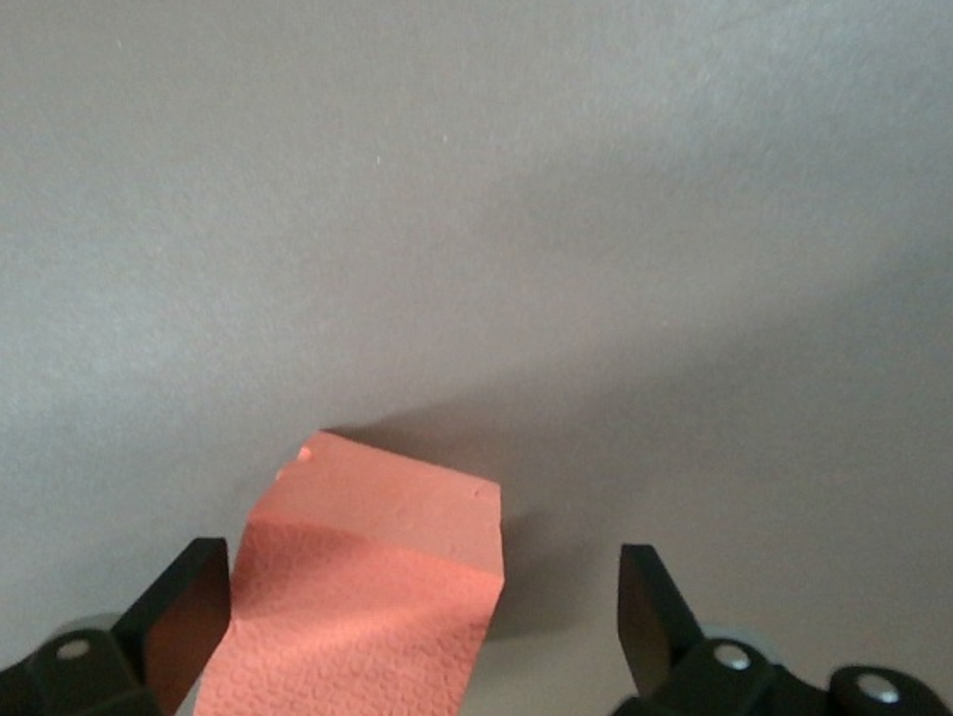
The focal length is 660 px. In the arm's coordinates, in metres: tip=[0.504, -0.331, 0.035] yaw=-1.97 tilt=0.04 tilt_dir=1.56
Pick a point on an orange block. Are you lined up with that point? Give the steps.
Orange block: pixel (368, 600)
Where the gripper would land: (425, 582)
Gap right in the image ≈ -0.011 m
Gap up in the image ≈ 0.003 m
Image right, in the arm's axes = (cos(yaw), sin(yaw)) = (cos(-1.97), sin(-1.97)) = (-0.389, -0.921)
Image up, in the arm's axes = (-sin(yaw), cos(yaw)) = (0.921, -0.389)
Move = gap right * image right + gap up * image up = -0.011 * (-0.389, -0.921) + 0.003 * (0.921, -0.389) = (0.007, 0.009) m
Target = tip + move = (0.504, -0.331) + (0.007, 0.009) = (0.511, -0.322) m
Distance to move = sqrt(0.007^2 + 0.009^2) = 0.011 m
Lined up (within 0.02 m)? 0.011 < 0.02, so yes
